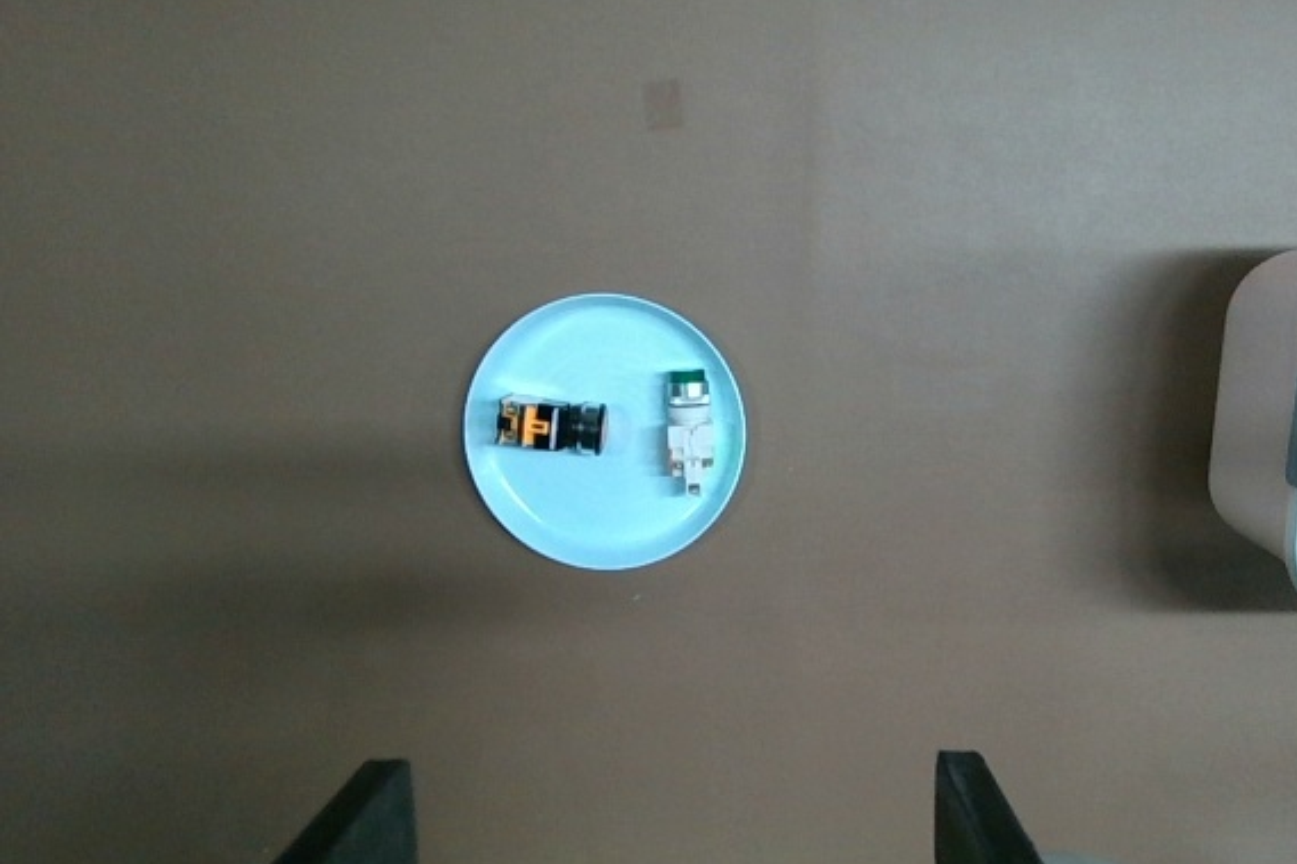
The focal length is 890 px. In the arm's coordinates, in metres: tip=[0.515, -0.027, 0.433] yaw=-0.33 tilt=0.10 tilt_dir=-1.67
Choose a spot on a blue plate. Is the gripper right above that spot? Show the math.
Blue plate: at (605, 511)
Spot straight below the gripper: (705, 416)
Offset right in the picture ≈ -0.071 m
Offset up in the picture ≈ -0.068 m
Picture right, in the arm's axes = (cos(yaw), sin(yaw)) = (cos(-0.33), sin(-0.33)) = (0.946, -0.324)
Picture up, in the arm's axes = (-sin(yaw), cos(yaw)) = (0.324, 0.946)
Move = offset right · picture right + offset up · picture up = -0.071 · (0.946, -0.324) + (-0.068) · (0.324, 0.946) = (-0.089, -0.041) m
Target = tip + move = (0.515, -0.027) + (-0.089, -0.041) = (0.426, -0.068) m
Length of the move = √((-0.089)² + (-0.041)²) = 0.098 m
Lined up (within 0.02 m)? 0.098 ≥ 0.02, so no
